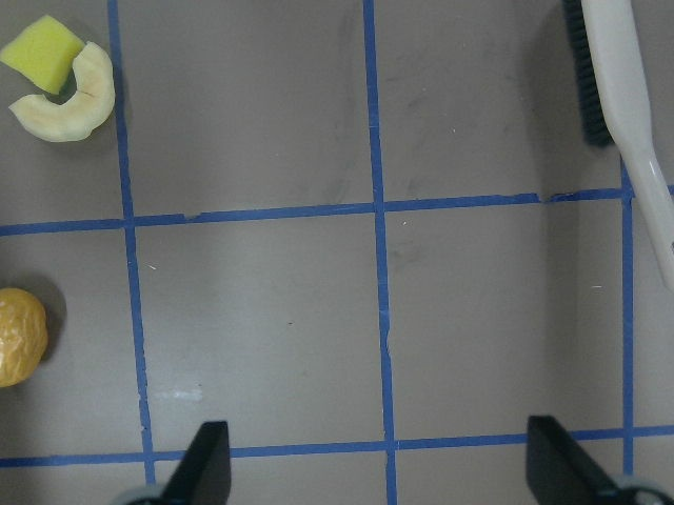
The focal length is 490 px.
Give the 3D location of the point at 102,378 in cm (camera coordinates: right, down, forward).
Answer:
(-24.1, 12.9, 48.6)

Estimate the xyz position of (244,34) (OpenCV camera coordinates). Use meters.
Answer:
(-0.093, -0.202, 0.457)

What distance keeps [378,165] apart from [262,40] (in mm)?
160

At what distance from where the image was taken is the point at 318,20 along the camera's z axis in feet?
1.493

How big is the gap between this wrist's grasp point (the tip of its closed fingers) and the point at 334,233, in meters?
0.321

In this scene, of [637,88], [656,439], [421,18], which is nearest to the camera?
[637,88]

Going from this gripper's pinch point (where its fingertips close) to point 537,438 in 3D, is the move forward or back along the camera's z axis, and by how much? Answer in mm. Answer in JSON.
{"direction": "back", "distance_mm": 21}

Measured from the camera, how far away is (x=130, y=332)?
1.580ft

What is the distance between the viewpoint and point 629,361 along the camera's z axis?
477mm

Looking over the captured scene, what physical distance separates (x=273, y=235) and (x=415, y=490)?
0.966 feet

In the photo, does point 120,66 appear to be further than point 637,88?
Yes

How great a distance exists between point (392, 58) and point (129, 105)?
10.03 inches

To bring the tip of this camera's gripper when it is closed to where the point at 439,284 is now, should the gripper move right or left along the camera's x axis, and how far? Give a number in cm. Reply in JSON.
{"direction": "right", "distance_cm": 8.3}

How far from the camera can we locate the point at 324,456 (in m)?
0.489

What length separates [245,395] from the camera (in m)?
0.485

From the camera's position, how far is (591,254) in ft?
1.539

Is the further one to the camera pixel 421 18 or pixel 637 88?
pixel 421 18

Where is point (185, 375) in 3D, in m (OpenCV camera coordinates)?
(-0.157, 0.125, 0.484)

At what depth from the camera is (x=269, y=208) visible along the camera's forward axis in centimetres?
47.0

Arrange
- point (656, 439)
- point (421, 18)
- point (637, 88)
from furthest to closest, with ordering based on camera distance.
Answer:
point (656, 439)
point (421, 18)
point (637, 88)

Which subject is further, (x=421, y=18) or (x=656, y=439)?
(x=656, y=439)

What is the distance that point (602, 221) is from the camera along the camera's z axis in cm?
46.6

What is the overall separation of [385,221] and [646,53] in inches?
11.41

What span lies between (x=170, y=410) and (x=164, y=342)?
0.070 m

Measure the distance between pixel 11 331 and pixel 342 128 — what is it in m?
0.356

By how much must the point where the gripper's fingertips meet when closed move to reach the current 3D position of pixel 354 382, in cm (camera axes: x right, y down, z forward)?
(0.0, 7.2, 32.3)

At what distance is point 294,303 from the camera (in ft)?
1.565
